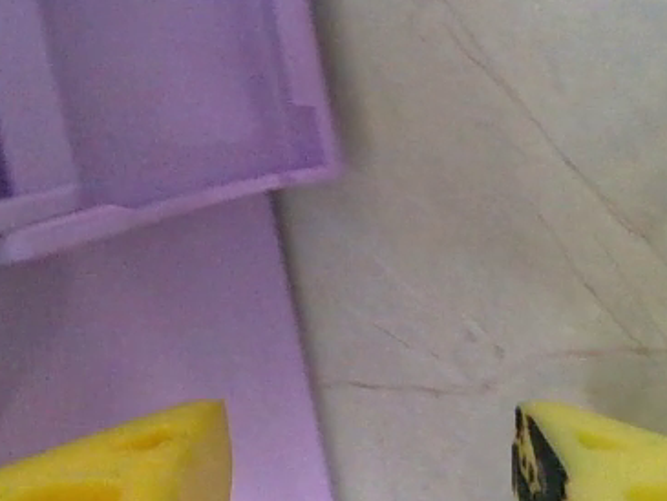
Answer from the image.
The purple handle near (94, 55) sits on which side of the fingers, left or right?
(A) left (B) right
(A) left
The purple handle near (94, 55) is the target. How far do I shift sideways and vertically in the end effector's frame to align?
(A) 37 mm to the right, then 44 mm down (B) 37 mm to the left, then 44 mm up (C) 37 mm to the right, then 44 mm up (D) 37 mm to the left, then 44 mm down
(B) 37 mm to the left, then 44 mm up
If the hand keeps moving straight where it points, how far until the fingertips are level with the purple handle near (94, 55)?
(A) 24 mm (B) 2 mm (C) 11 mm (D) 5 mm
(A) 24 mm
